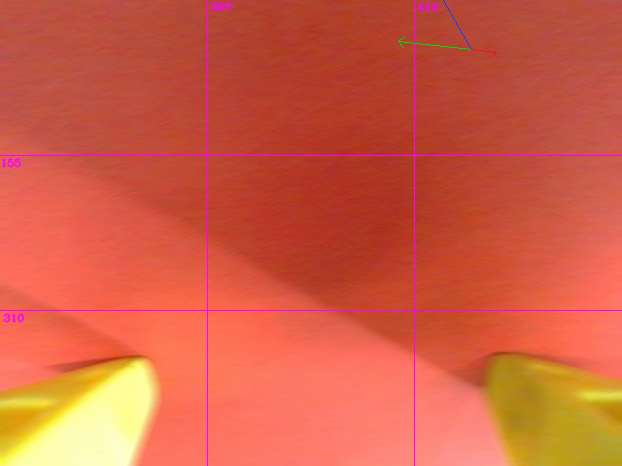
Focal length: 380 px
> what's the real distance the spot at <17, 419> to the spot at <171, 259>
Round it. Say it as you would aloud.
four centimetres
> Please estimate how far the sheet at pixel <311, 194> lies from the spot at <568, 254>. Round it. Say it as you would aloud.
five centimetres
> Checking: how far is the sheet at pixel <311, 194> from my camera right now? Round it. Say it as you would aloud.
seven centimetres
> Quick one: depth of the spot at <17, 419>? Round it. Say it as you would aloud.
seven centimetres
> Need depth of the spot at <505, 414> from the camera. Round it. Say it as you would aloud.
nine centimetres
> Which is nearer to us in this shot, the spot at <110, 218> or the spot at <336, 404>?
the spot at <110, 218>
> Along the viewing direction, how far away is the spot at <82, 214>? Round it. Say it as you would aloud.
seven centimetres
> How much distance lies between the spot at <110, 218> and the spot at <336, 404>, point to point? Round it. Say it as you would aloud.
seven centimetres
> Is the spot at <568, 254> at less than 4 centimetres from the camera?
no
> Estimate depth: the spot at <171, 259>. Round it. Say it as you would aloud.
seven centimetres
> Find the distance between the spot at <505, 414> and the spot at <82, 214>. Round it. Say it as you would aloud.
ten centimetres
